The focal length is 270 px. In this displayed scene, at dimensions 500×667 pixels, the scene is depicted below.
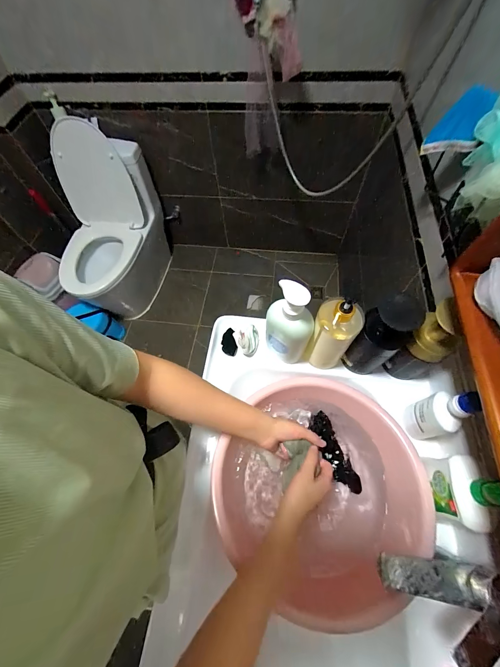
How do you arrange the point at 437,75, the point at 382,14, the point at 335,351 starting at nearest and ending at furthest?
the point at 335,351 < the point at 437,75 < the point at 382,14

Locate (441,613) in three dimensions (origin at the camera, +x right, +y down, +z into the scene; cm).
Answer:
(28.8, 42.1, 40.3)

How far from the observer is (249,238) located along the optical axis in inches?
70.09

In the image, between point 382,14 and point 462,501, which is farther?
point 382,14

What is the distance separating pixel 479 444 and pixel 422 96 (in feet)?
2.77

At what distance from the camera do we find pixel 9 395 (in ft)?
0.61

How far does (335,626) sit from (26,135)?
195.3 centimetres

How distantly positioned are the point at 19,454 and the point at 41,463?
15 mm

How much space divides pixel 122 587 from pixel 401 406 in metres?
0.53

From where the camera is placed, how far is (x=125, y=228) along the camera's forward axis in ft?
4.78

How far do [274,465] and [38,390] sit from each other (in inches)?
17.15

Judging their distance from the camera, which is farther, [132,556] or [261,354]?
[261,354]

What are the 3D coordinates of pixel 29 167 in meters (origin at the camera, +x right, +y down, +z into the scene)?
(-1.078, -0.814, 1.315)

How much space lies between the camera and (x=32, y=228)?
145.3cm

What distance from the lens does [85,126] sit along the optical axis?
46.69 inches

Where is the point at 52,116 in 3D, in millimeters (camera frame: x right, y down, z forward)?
(-908, -997, 1231)

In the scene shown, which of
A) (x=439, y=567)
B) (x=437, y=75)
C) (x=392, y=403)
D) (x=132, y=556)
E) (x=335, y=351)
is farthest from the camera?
(x=437, y=75)

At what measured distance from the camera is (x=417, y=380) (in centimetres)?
56.0

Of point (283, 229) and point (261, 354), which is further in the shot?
point (283, 229)

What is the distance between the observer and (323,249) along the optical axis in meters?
1.73

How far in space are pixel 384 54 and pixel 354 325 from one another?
1.07 meters

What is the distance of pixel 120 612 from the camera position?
9.57 inches

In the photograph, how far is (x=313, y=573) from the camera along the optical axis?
1.406ft
